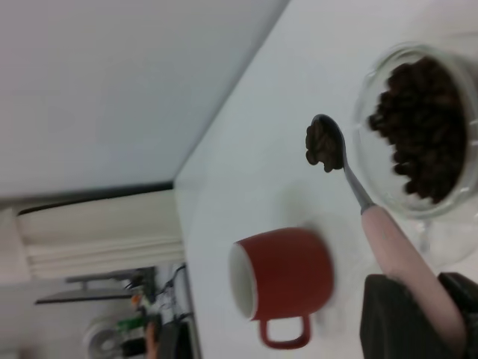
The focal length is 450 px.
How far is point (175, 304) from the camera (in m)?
1.536
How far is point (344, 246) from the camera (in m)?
0.429
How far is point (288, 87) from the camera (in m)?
0.497
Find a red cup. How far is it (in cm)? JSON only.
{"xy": [281, 268], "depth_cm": 42.6}
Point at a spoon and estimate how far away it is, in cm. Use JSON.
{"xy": [400, 262], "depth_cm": 12.4}
